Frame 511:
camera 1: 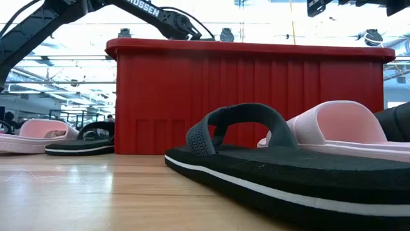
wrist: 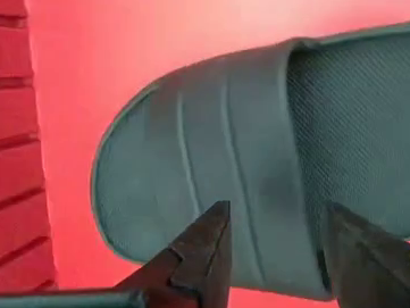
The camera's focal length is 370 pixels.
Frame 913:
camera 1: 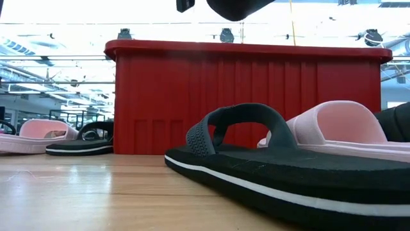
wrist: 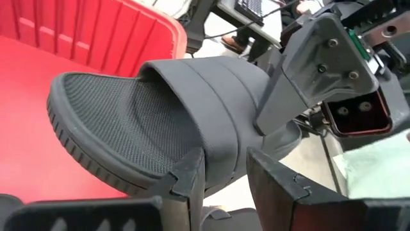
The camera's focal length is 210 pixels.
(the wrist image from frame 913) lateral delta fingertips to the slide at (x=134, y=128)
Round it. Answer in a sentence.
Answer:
I need to move sideways to line up with the slide at (x=134, y=128), and the move is 2 inches to the left.
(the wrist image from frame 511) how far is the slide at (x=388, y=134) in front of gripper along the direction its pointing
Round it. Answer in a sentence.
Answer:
Moving straight along its axis, the tool tip reaches the level of the slide at (x=388, y=134) after 2 inches.
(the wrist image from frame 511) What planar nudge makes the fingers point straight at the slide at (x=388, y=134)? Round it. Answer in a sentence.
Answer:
The sideways and vertical offset from the gripper's axis to the slide at (x=388, y=134) is 2 inches to the right and 0 inches up.
